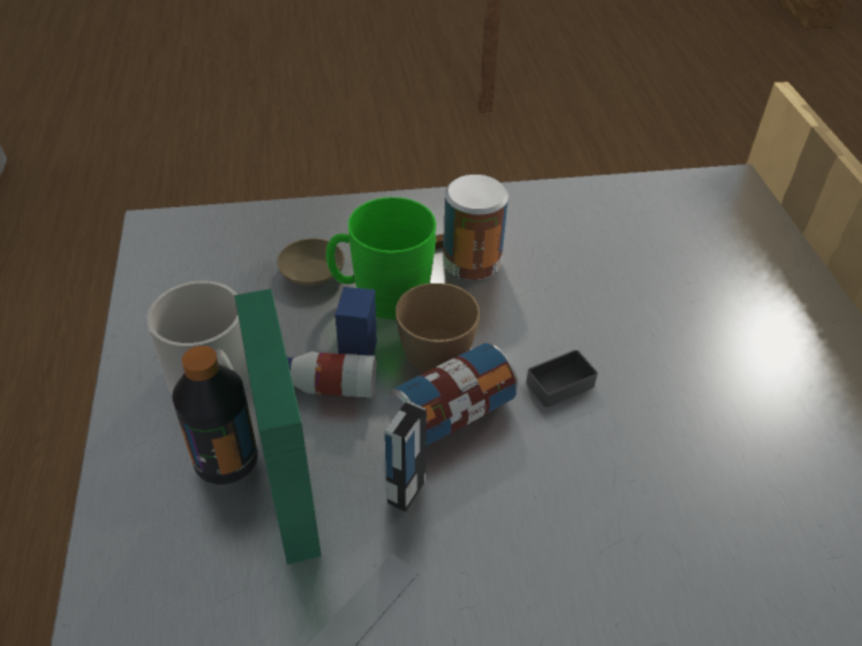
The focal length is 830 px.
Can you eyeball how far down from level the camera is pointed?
45°.
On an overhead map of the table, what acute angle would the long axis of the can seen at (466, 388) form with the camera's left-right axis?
34°.
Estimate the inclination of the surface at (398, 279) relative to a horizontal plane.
87°.
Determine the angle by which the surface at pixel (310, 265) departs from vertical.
89°.
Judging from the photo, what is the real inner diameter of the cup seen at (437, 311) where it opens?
9 cm.
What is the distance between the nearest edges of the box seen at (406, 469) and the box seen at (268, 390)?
7 cm.
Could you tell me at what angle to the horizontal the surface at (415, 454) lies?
90°.
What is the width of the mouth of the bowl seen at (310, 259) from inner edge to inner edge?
8 cm.
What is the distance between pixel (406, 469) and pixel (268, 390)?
17 cm.
